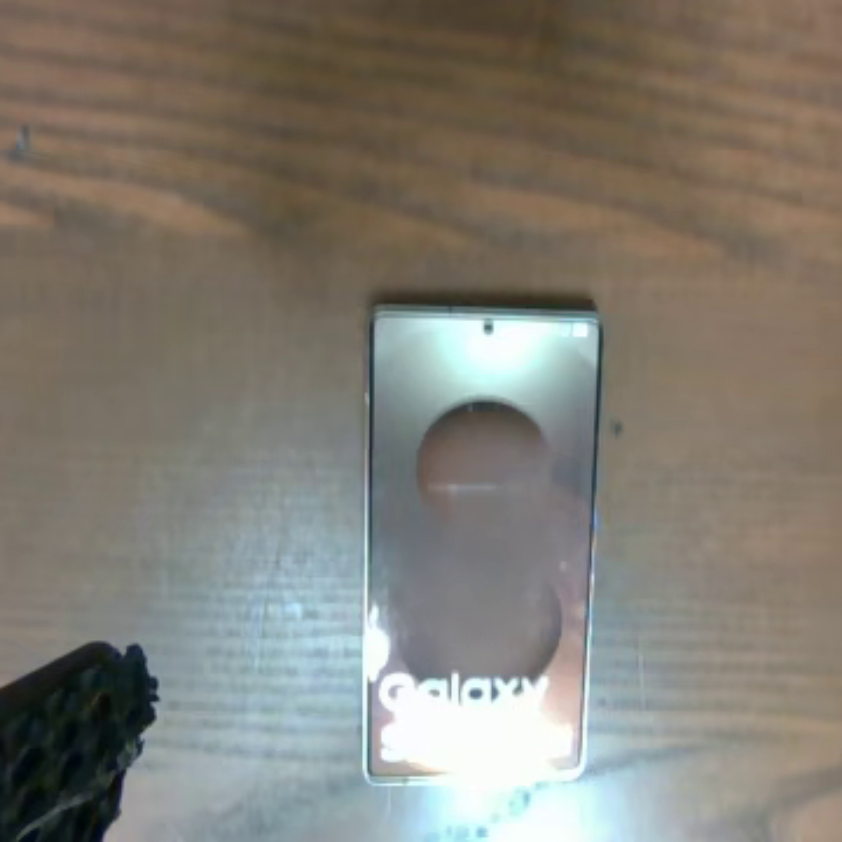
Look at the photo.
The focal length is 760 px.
Query: Let's figure out how wide the phone at (485, 375) is. (in millimeters) Just the number.
Result: 76
Query: Longest side of the phone at (485, 375) — how long (millimeters)? Just the number.
Result: 162
Query: Estimate depth: the phone at (485, 375). (in millimeters) Just the number.
Result: 246
